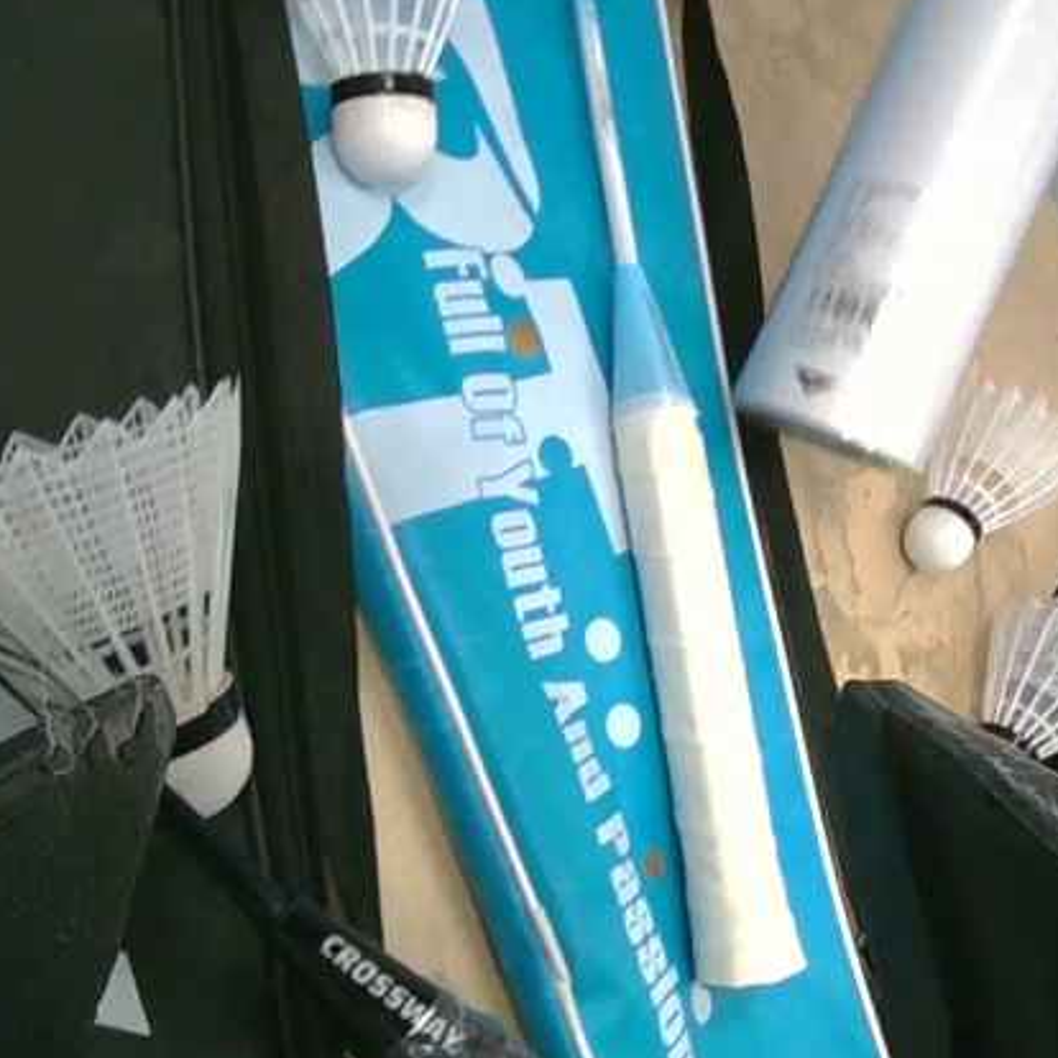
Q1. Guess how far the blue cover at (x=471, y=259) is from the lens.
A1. Around 30.2cm.

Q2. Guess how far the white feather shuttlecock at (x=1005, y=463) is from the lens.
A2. Around 43.5cm.

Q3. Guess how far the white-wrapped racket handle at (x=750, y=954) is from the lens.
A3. Around 28.5cm.

